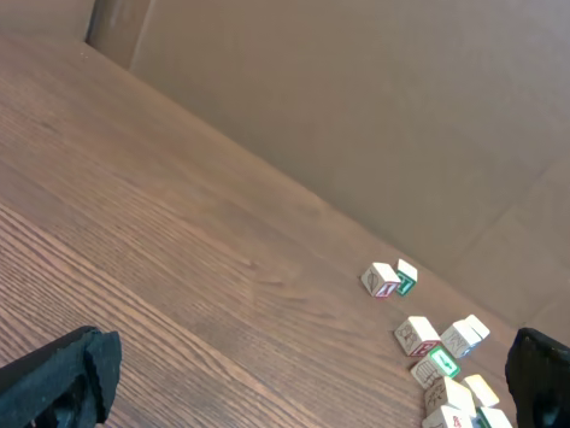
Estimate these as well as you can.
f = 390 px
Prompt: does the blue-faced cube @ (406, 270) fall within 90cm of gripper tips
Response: Yes

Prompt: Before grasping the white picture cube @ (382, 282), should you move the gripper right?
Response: Yes

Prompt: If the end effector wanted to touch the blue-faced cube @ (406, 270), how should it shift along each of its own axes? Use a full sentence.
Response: Measured from the fingertips in the gripper frame, the blue-faced cube @ (406, 270) lies 13.9cm to the right, 21.9cm down and 35.0cm forward.

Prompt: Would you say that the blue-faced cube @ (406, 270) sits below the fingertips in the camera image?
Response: No.

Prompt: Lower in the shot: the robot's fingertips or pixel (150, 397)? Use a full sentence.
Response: In the shot, pixel (150, 397) appears lower than the robot's fingertips.

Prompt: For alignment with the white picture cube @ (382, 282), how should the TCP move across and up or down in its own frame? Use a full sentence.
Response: To line the gripper up with the white picture cube @ (382, 282) in its own frame, it should move 10.0cm to the right and 21.1cm down.

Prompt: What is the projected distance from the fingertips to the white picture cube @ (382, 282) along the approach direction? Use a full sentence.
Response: Along the tool axis, the white picture cube @ (382, 282) sits beyond the tool tip by 31.4cm.

